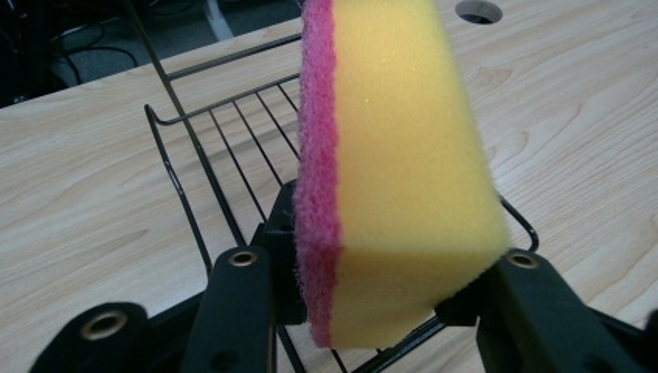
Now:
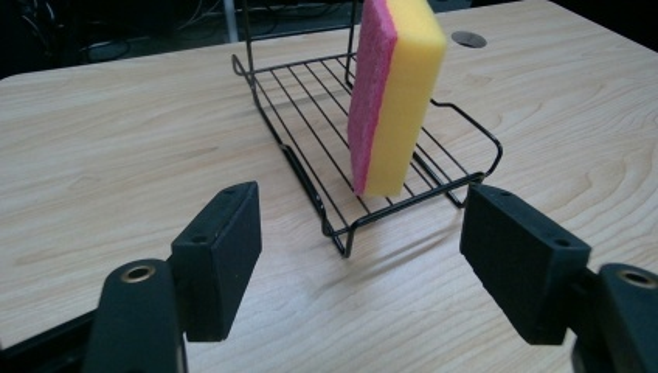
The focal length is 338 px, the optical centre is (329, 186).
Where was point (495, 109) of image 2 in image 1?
[519, 121]
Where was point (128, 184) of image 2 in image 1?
[25, 306]
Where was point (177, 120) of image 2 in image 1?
[97, 190]
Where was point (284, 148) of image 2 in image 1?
[234, 222]
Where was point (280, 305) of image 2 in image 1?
out of view
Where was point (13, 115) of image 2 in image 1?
out of view
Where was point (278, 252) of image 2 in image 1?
out of view
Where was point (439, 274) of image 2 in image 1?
out of view
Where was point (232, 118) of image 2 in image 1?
[168, 179]
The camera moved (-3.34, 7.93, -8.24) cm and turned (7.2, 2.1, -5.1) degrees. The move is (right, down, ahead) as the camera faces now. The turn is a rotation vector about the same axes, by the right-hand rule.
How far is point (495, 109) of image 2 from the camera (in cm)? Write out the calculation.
Same point in image 1: (519, 121)
Lens distortion: small
With the camera's turn undone = (519, 121) rotated by (-7.2, -2.1, 5.1) degrees = (504, 181)
Parallax in y = 181 - 109 = 72 px
Pixels from centre = 181 - 186 = -5 px
Depth = (focal length · move down - pixels from centre · move ahead) / parallax = (338 · 7.93 - (-5) · (-8.24)) / 72 = (2680.34 - 41.2) / 72 = 2639.14 / 72 = 36.7 cm
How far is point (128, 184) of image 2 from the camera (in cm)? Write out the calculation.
Same point in image 1: (25, 306)
Lens distortion: small
With the camera's turn undone = (25, 306) rotated by (-7.2, -2.1, 5.1) degrees = (-27, 330)
Parallax in x = -27 - 128 = -155 px
Pixels from centre = -27 - 329 = -356 px
Depth = (focal length · move right - pixels from centre · move ahead) / parallax = (338 · (-3.34) - (-356) · (-8.24)) / (-155) = (-1128.92 - 2933.44) / (-155) = -4062.36 / (-155) = 26.2 cm
